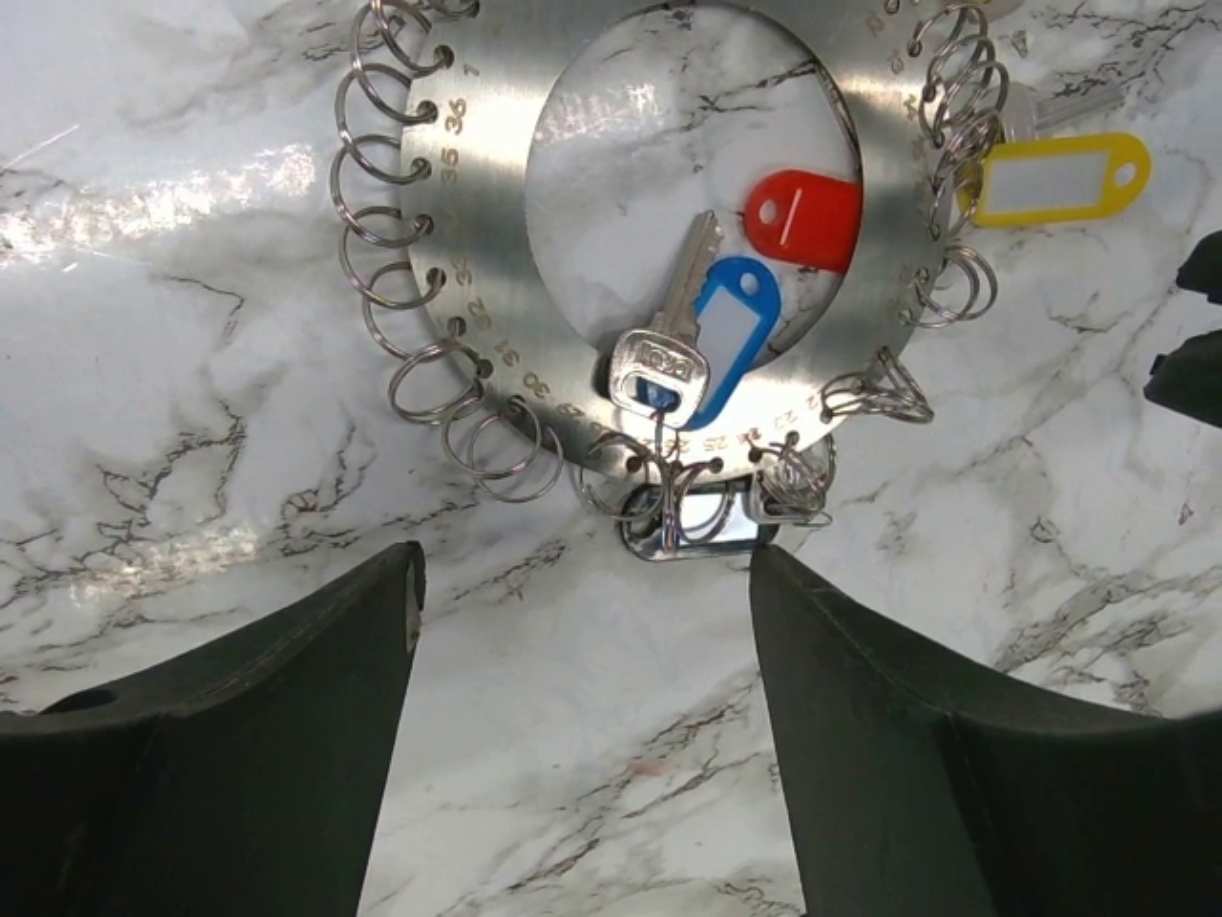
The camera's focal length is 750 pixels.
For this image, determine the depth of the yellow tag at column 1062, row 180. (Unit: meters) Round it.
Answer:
Maybe 0.20 m.
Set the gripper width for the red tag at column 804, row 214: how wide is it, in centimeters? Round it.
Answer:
About 2 cm, judging by the image.
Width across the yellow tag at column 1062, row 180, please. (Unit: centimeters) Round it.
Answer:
roughly 2 cm
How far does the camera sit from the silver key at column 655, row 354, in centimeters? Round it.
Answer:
Around 19 cm.
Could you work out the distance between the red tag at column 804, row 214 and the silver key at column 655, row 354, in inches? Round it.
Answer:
Straight line: 2 in.
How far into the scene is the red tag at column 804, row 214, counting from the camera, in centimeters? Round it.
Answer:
Somewhere near 19 cm.
